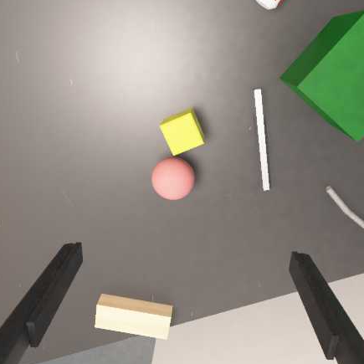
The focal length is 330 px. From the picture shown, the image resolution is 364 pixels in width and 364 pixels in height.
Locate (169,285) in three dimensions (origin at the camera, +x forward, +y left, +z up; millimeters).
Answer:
(324, 12, -101)

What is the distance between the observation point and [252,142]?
0.262 metres

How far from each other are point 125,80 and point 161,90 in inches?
1.12

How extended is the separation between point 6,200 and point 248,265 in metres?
0.229

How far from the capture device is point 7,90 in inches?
10.26

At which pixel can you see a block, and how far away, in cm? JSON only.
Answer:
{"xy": [182, 131], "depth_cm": 23.8}

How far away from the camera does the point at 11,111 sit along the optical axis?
0.877 ft

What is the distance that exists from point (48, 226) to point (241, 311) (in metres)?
0.624

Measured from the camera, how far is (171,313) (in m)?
0.338

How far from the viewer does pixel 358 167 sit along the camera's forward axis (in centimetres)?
26.4

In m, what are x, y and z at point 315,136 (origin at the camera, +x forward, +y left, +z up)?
(0.257, -0.106, 0.036)

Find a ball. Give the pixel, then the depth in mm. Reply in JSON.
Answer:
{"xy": [172, 178], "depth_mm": 244}

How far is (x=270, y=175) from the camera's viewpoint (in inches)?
10.71

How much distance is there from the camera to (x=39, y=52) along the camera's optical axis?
0.247 metres

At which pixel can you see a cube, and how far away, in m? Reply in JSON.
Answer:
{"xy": [354, 73], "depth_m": 0.187}

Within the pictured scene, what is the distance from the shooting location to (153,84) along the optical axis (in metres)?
0.250

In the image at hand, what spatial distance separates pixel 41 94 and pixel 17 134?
0.041 m
